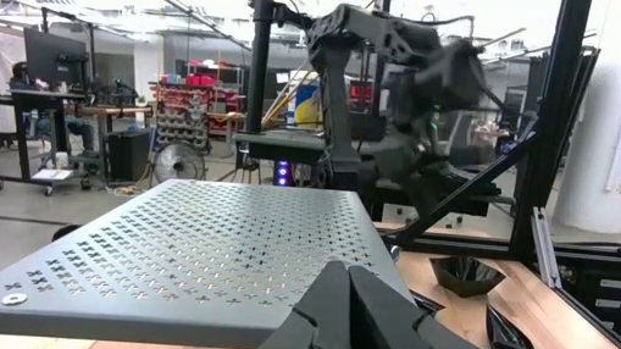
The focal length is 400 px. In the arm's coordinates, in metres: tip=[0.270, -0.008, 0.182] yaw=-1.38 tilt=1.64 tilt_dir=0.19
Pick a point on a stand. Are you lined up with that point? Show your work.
Stand: at (192, 250)
Where the gripper would land, going straight down: below the image
Gap right in the image ~ -0.086 m
Gap up in the image ~ 0.139 m
Image right, in the arm's axes = (cos(yaw), sin(yaw)) = (cos(-1.38), sin(-1.38)) = (0.190, -0.982)
Image up, in the arm's axes = (-sin(yaw), cos(yaw)) = (0.982, 0.190)
Move = gap right * image right + gap up * image up = -0.086 * (0.190, -0.982) + 0.139 * (0.982, 0.190) = (0.120, 0.111) m
New position = tip + move = (0.270, -0.008) + (0.120, 0.111) = (0.390, 0.103) m
Distance to move = sqrt(0.120**2 + 0.111**2) = 0.163 m
Lined up (within 0.02 m)? 0.163 >= 0.02, so no
